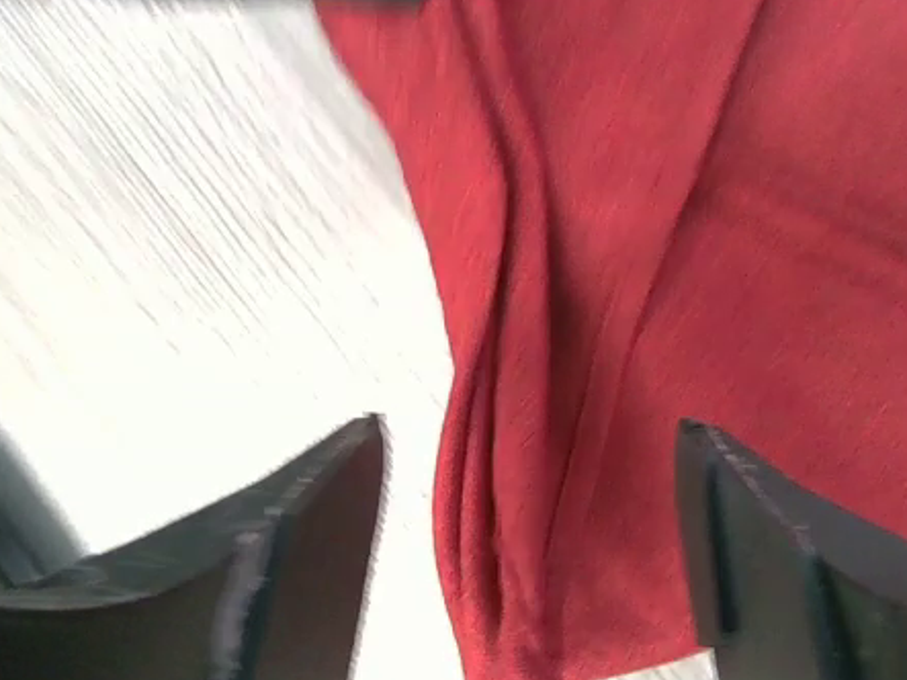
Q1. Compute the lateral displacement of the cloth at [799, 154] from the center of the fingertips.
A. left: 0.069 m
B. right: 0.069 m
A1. B.

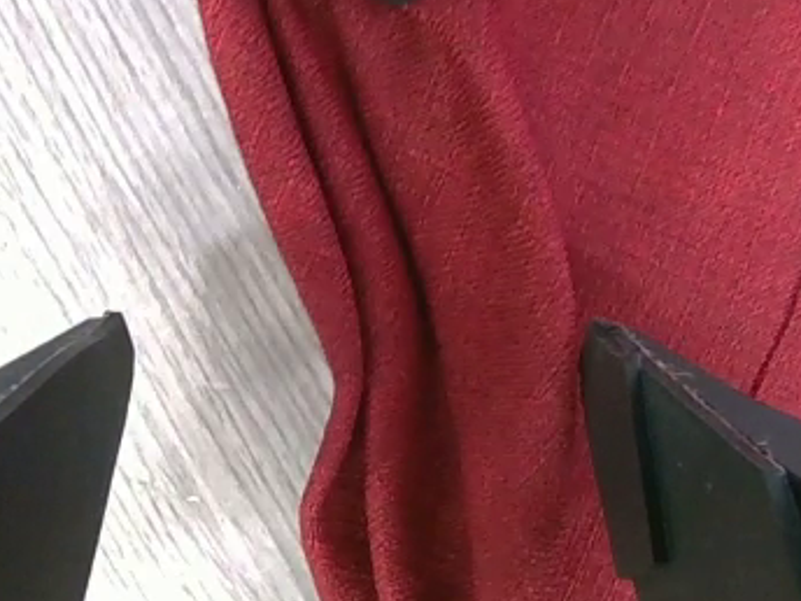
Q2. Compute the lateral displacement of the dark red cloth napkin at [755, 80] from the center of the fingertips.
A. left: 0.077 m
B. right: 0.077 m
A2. B.

